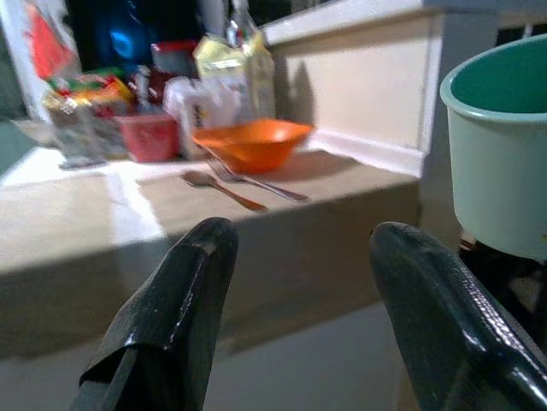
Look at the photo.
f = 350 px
Checking pixel (241,24) against pixel (73,253), the one with less depth is pixel (73,253).
Measured from the camera, the closer of pixel (208,359) and pixel (259,336) is pixel (208,359).
A straight line from pixel (208,359) to pixel (241,24) would be 0.733 metres long.
From where the picture was taken, pixel (106,169) is about 0.584 metres away.
The straight-line distance between pixel (67,245) and pixel (245,19) is 0.572 metres.
A straight line from pixel (73,253) to pixel (106,169) would be 0.332 metres long.
